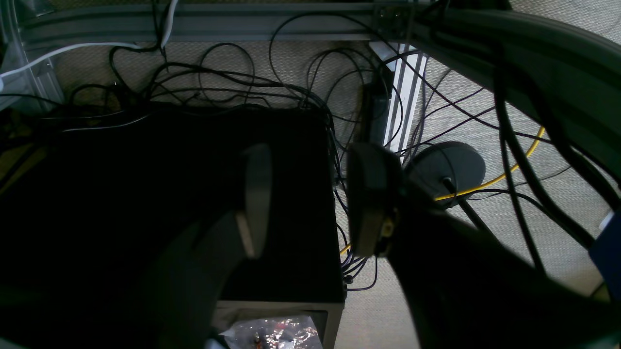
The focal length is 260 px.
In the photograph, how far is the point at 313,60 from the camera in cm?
58.1

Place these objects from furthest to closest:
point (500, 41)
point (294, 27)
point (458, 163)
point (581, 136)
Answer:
point (458, 163) > point (294, 27) > point (500, 41) > point (581, 136)

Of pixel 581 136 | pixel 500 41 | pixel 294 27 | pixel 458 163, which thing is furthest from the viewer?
pixel 458 163

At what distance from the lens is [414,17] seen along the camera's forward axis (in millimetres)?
444

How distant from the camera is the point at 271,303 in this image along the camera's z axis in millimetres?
235

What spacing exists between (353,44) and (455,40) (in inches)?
12.24

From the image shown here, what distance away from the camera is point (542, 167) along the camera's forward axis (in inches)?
30.27

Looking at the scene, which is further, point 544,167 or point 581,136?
point 544,167

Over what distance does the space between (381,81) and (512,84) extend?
38.5 centimetres

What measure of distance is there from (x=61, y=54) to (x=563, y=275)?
1.70 metres

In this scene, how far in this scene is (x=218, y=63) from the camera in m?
0.59

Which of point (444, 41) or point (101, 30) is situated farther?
point (101, 30)

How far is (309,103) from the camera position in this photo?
63.5 cm

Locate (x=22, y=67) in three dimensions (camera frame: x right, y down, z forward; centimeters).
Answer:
(-58.9, -22.1, 51.5)

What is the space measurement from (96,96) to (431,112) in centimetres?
81.3

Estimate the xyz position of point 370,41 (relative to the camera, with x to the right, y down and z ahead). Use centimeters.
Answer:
(11.0, -27.0, 52.4)

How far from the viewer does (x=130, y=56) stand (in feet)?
1.91

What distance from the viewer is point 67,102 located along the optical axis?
623mm

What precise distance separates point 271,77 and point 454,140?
49.8cm

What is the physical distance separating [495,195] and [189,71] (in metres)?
0.92

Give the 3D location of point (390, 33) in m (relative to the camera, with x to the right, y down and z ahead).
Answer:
(0.141, -0.274, 0.498)

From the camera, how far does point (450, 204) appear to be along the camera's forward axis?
769 mm

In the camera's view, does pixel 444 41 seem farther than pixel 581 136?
Yes
